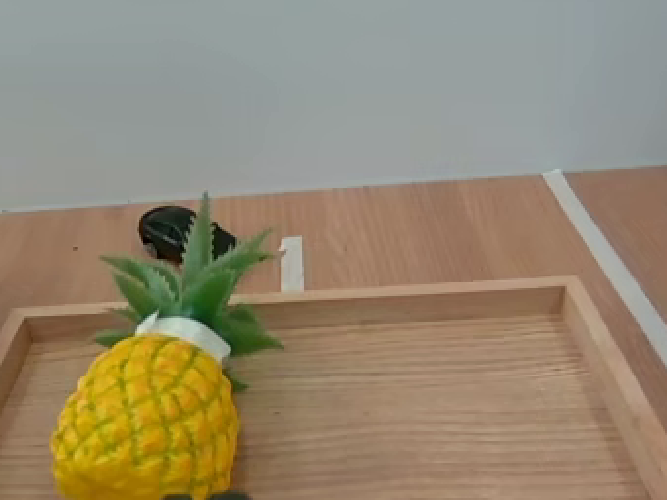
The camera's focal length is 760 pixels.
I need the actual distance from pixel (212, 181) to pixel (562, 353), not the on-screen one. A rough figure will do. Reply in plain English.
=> A straight line from pixel (212, 181) to pixel (562, 353) would be 0.25 metres long.
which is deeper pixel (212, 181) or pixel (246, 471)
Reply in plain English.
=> Depth comparison of pixel (212, 181) and pixel (246, 471): the farther is pixel (212, 181).
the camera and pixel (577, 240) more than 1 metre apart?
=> no
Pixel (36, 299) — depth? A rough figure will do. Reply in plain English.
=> The z-distance from the camera to pixel (36, 299) is 0.40 metres.
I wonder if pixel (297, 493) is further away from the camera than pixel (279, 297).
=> no
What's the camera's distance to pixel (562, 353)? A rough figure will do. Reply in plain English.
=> The distance from the camera to pixel (562, 353) is 0.33 metres.
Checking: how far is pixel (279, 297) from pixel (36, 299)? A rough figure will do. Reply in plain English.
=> Measured point to point, pixel (279, 297) and pixel (36, 299) are 0.14 metres apart.
